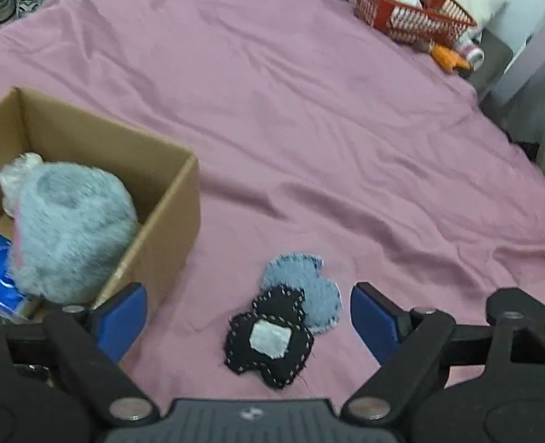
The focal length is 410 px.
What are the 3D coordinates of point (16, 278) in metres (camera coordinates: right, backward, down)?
(-0.153, -0.210, 0.037)

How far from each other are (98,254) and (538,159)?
0.892 metres

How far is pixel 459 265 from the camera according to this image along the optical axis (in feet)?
1.081

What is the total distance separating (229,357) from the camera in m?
0.258

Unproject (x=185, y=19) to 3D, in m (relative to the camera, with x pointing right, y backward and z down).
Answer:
(-0.106, -0.450, -0.247)

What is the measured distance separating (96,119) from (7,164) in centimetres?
9.0

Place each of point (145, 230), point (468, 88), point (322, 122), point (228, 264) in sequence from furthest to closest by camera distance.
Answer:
point (468, 88) > point (322, 122) > point (228, 264) > point (145, 230)

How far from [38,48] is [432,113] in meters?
0.478

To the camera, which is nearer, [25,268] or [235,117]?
[25,268]

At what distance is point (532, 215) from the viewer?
0.437 metres

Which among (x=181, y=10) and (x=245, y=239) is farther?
(x=181, y=10)

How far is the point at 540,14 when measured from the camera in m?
0.714

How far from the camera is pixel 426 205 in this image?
0.384m

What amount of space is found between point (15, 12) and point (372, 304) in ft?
4.566

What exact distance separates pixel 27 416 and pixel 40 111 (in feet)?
0.834

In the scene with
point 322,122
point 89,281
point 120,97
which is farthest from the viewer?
point 322,122

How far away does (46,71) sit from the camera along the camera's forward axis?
0.355 meters

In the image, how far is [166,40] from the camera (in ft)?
1.390

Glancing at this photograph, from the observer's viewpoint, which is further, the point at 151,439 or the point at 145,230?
the point at 145,230

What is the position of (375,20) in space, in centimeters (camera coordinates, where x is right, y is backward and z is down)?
(16.3, -56.6, -30.8)

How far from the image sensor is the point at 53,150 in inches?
10.60

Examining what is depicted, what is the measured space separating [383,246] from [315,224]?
0.204 feet

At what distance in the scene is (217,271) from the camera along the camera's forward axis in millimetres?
294
